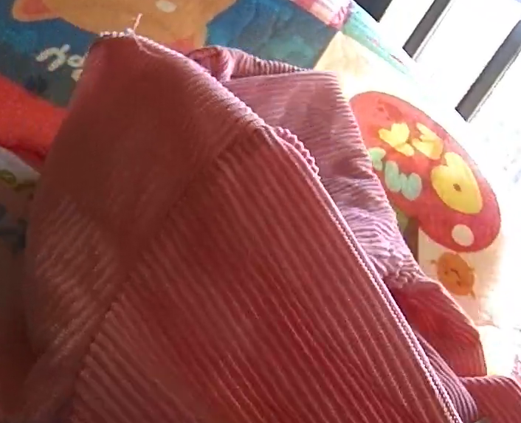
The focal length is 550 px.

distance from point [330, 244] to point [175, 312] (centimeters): 4
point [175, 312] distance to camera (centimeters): 13
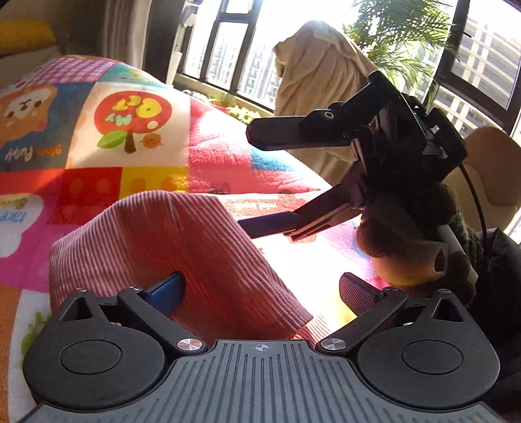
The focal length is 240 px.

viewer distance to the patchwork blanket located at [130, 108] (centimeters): 33
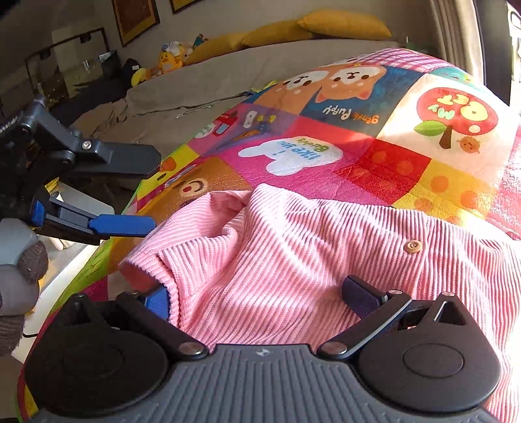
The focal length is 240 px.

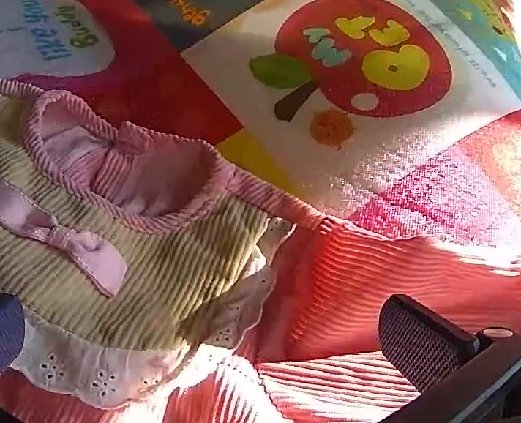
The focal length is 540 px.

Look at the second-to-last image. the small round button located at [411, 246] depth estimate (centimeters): 14
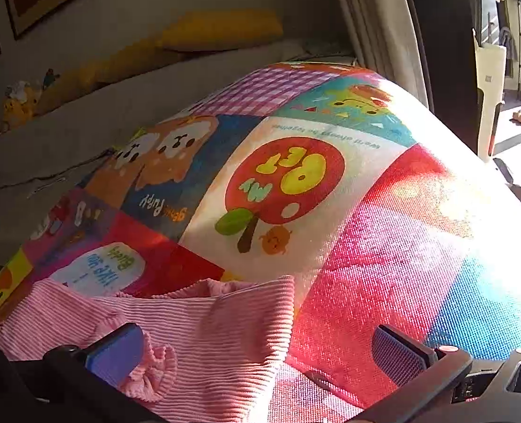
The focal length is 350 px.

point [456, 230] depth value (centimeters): 24
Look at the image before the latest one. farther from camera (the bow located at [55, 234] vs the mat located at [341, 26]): mat
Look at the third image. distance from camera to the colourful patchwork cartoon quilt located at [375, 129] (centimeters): 33
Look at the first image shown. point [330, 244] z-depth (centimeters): 13
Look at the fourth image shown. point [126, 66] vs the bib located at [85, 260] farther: point [126, 66]
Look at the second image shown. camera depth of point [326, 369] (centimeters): 5
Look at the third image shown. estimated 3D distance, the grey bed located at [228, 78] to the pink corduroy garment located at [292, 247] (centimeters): 139
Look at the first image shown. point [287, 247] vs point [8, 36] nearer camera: point [287, 247]
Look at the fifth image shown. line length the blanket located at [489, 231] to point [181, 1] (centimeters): 138
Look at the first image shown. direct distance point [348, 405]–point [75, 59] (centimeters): 26
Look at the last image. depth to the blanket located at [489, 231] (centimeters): 23
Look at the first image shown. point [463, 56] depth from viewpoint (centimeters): 247
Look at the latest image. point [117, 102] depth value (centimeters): 128
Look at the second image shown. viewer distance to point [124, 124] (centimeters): 31
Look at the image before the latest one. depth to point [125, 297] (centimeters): 25
